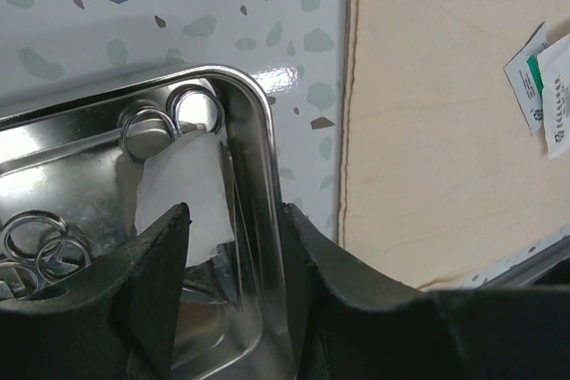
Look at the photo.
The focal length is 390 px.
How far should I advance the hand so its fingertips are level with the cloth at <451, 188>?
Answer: I'd say 10.5 cm.
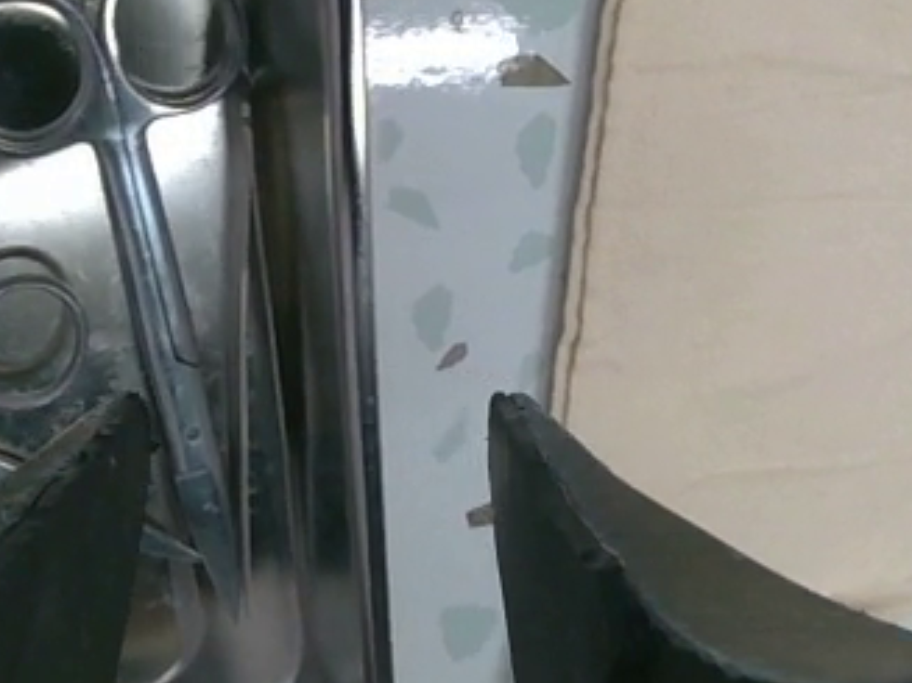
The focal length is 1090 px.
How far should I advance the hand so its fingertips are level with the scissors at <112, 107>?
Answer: I'd say 6.7 cm.
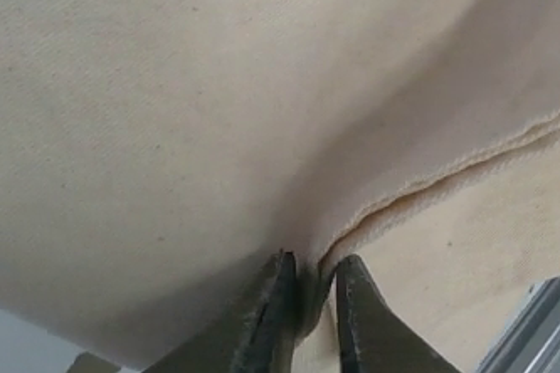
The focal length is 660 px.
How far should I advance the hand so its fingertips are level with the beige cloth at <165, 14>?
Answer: I'd say 3.9 cm.
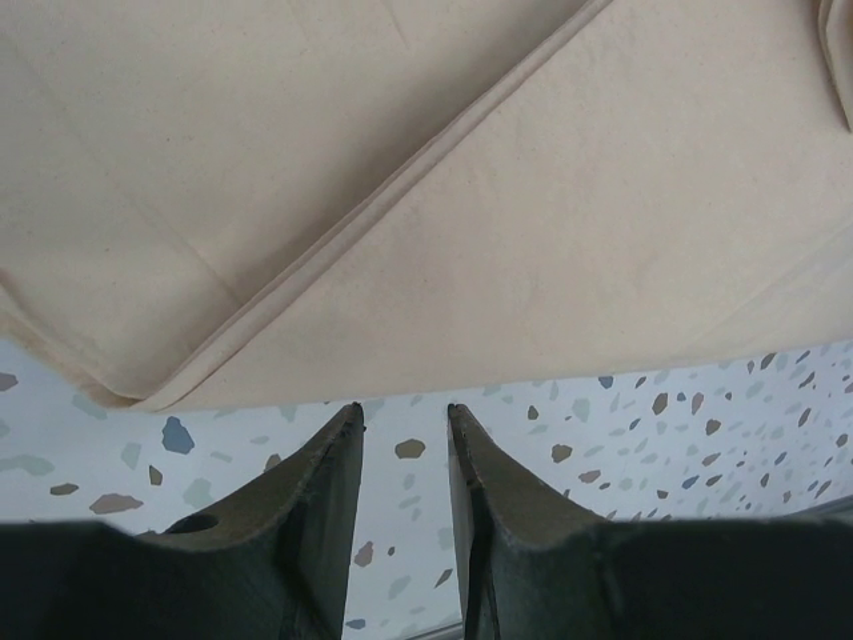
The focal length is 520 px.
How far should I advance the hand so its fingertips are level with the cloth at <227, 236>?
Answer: I'd say 8.8 cm.
